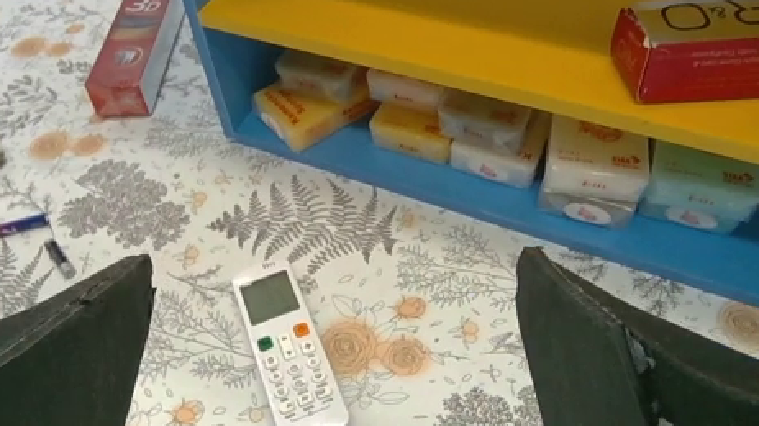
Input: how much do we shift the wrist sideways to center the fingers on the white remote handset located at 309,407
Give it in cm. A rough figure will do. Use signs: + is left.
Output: 2
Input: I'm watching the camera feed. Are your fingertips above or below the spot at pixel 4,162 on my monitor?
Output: below
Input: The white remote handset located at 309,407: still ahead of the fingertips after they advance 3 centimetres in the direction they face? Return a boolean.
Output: true
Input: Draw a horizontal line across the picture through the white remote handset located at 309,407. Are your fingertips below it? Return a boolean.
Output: false
